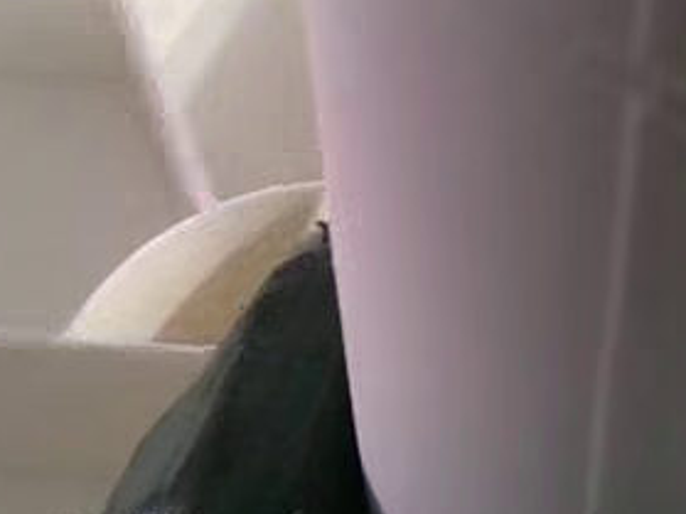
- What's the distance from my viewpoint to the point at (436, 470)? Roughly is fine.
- Roughly 6 cm.
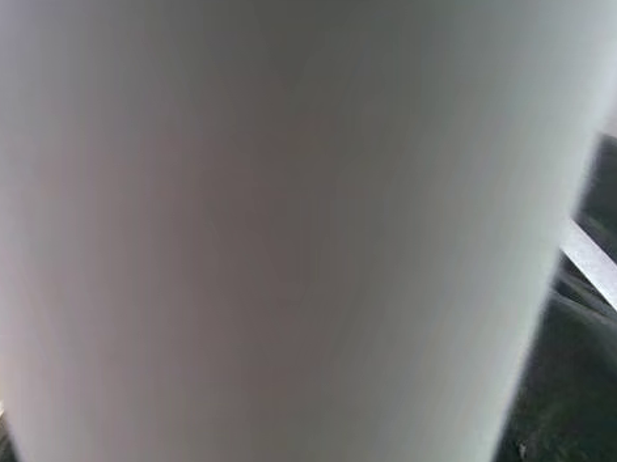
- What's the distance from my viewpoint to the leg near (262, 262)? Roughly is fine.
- Roughly 5 cm.
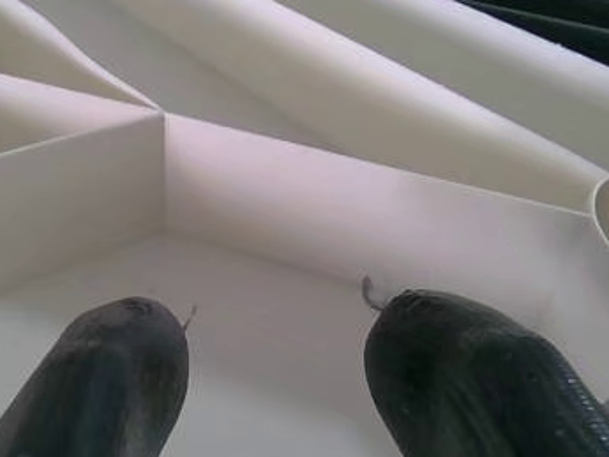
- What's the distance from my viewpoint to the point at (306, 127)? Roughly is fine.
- Roughly 26 cm.
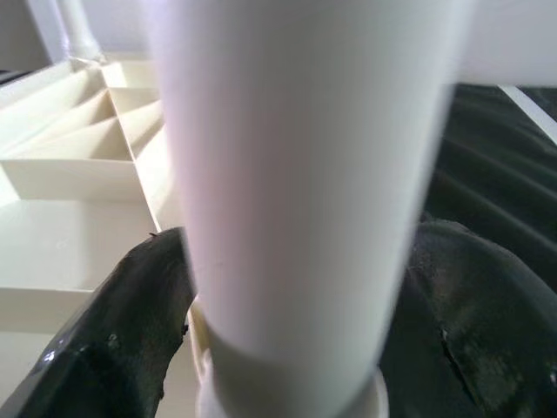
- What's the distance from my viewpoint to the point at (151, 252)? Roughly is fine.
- Roughly 7 cm.
